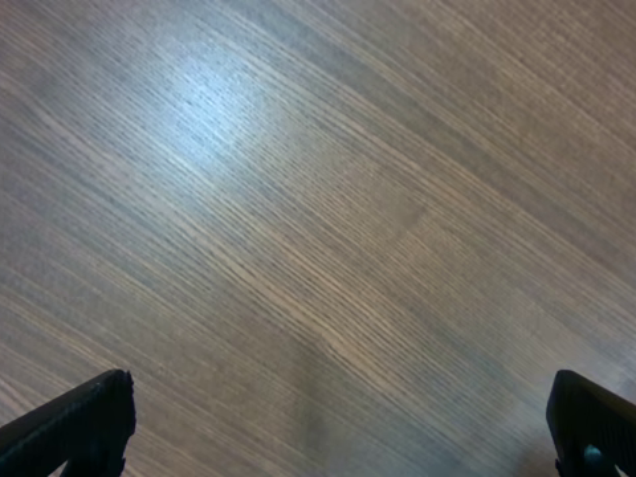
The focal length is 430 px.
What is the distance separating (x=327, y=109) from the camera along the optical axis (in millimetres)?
242

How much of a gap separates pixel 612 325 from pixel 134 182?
29.1 cm

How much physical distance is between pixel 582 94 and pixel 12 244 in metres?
0.33

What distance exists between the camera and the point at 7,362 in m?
0.25

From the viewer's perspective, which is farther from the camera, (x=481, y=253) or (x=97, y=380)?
(x=481, y=253)

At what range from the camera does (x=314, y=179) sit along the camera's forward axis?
24.4cm

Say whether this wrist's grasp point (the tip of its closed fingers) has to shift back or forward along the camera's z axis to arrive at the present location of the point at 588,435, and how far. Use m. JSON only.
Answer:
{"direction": "back", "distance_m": 0.018}

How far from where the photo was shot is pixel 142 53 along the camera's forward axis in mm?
241

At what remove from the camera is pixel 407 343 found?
0.812ft

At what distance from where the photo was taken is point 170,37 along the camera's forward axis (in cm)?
24.1

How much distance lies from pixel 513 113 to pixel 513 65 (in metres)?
0.03

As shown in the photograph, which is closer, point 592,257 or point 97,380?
point 97,380

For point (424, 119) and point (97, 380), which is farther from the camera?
point (424, 119)

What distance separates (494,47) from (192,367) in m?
0.25

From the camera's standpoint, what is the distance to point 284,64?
0.24 meters

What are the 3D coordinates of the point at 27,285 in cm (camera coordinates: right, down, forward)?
(-16.1, 2.6, 24.7)

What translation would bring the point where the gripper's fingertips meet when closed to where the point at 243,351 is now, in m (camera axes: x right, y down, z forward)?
(-0.047, 0.031, 0.153)

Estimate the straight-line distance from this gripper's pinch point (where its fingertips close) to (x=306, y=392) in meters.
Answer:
0.16

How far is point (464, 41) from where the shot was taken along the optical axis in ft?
0.79

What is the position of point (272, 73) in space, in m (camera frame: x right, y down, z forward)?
(-0.025, -0.092, 0.241)

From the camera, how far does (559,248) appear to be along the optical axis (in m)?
0.24

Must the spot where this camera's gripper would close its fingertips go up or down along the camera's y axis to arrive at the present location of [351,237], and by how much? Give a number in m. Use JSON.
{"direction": "up", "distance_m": 0.034}

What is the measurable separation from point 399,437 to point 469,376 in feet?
0.18

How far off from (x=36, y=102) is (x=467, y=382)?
289 millimetres

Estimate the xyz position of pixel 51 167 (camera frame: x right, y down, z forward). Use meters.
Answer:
(-0.146, -0.039, 0.244)
